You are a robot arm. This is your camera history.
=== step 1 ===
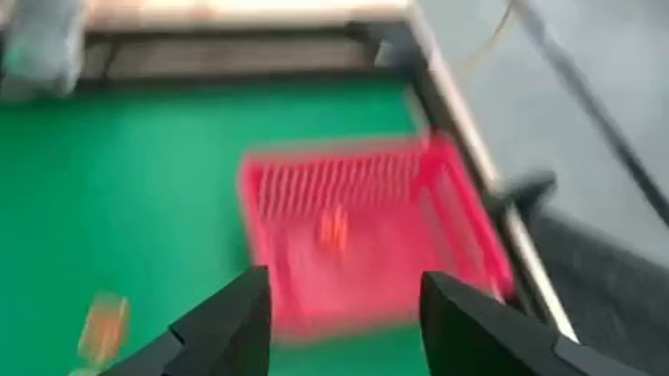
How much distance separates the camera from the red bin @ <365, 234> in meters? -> Relative to the camera, the red bin @ <365, 234> sits at a depth of 0.38 meters.
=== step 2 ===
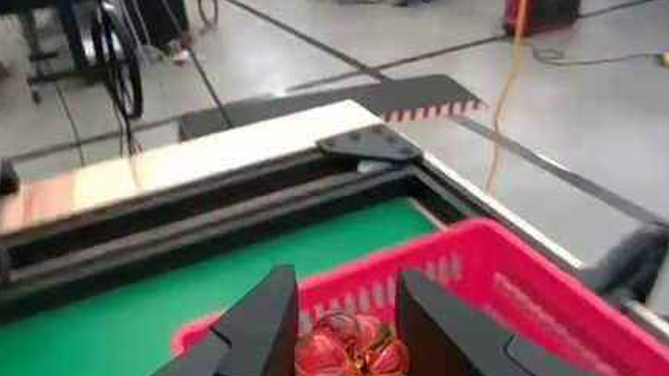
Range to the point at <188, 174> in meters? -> The point at <188, 174> has a depth from the camera of 0.40 meters.
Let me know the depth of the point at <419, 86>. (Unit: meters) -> The distance from the camera to the point at <419, 86> is 2.65 meters.
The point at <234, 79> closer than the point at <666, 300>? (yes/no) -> no
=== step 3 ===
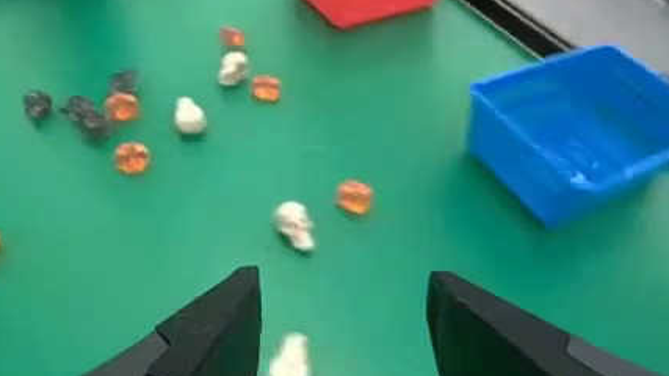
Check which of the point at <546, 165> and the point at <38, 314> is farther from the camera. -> Seen from the camera, of the point at <546, 165> and the point at <38, 314> the further one is the point at <546, 165>.
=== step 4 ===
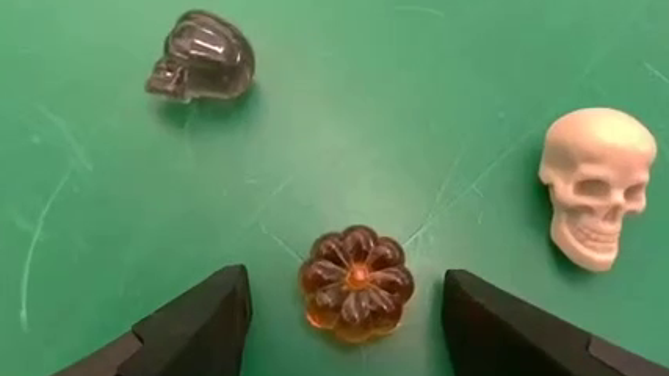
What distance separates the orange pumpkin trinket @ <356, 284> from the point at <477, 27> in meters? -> The real-world distance between the orange pumpkin trinket @ <356, 284> and the point at <477, 27> is approximately 0.07 meters.
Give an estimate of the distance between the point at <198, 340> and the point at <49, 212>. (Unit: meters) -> The real-world distance between the point at <198, 340> and the point at <49, 212> is approximately 0.06 meters.
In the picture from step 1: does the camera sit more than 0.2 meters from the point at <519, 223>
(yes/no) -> yes
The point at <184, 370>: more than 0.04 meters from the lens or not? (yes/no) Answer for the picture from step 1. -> yes
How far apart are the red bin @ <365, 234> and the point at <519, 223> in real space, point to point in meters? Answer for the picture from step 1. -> The point at <519, 223> lies at a distance from the red bin @ <365, 234> of about 0.13 meters.
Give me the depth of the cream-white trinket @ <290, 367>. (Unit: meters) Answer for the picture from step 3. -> As far as I can tell, the cream-white trinket @ <290, 367> is 0.25 meters from the camera.
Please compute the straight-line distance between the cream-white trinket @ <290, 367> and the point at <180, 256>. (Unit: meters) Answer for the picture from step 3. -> The segment joining the cream-white trinket @ <290, 367> and the point at <180, 256> has a length of 0.10 meters.
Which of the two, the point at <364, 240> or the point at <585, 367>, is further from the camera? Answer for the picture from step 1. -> Comparing how far the point at <364, 240> and the point at <585, 367> are from the camera, the farther is the point at <364, 240>.
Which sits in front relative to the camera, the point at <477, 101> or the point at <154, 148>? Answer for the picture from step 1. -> Of the point at <477, 101> and the point at <154, 148>, nearest the camera position is the point at <154, 148>.
